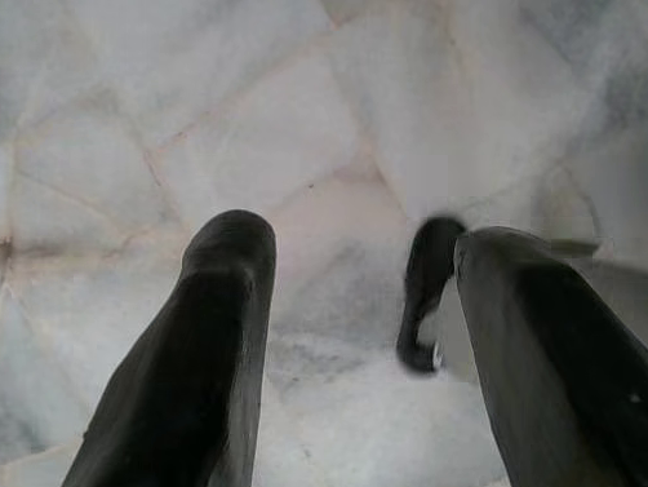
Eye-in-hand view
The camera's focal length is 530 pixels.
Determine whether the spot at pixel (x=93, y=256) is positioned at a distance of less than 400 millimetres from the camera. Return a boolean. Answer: false
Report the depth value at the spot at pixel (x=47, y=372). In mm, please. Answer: approx. 679 millimetres
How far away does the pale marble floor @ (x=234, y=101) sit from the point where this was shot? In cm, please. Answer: approx. 64.3 centimetres
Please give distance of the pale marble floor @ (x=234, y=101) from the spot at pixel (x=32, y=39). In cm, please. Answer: approx. 27.2 centimetres
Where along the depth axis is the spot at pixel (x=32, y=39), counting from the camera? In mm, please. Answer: approx. 653 millimetres
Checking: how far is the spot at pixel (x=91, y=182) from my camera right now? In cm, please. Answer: approx. 66.0 centimetres
